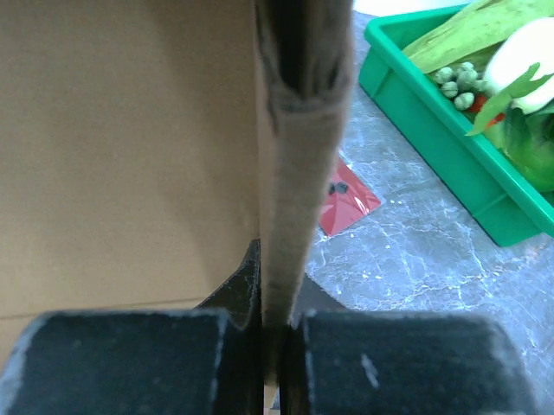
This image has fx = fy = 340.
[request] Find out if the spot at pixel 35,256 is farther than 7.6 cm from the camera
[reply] Yes.
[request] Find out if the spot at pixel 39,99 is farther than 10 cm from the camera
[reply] Yes.
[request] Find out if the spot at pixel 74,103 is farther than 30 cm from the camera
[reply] No.
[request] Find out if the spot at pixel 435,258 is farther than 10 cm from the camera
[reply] Yes.
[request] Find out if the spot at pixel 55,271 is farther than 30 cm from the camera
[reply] No.
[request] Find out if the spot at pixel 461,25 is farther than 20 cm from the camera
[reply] Yes.
